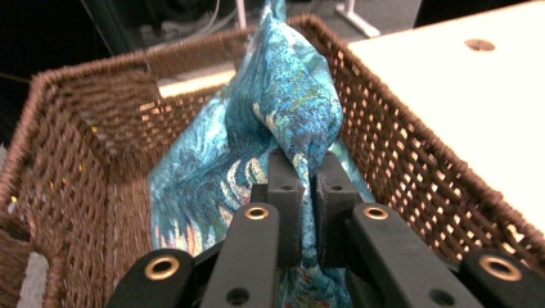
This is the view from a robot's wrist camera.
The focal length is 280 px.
From the brown basket near (77, 140), how far is pixel (523, 140)?
distance from the brown basket near (77, 140) to pixel (523, 140) is roughly 47.6 cm
What is the distance between the camera and pixel (125, 195)?
Seen from the camera, pixel (125, 195) lies at a depth of 28.7 cm.
From the viewpoint of this shot, is the brown basket near (77, 140) under 57 cm away?
yes
What's the z-distance of pixel (320, 141) from the camera?
From where the picture was taken, pixel (320, 141) is about 9.1 cm away.
For pixel (447, 127) and pixel (125, 105), which is farther from the camera?
For pixel (447, 127) versus pixel (125, 105), the deeper object is pixel (447, 127).
